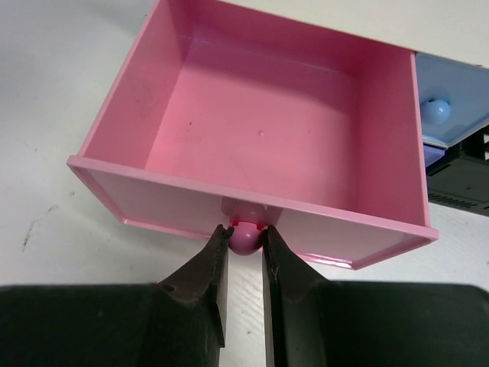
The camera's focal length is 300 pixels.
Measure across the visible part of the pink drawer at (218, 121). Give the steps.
True size: about 15.0 cm
Edge pixels: (106, 99), (423, 162)
Size in pixels = sqrt((423 - 106)^2 + (162 - 99)^2) = 323 px
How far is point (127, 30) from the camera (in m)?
0.352
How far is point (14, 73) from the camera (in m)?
0.317
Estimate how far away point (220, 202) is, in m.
0.127
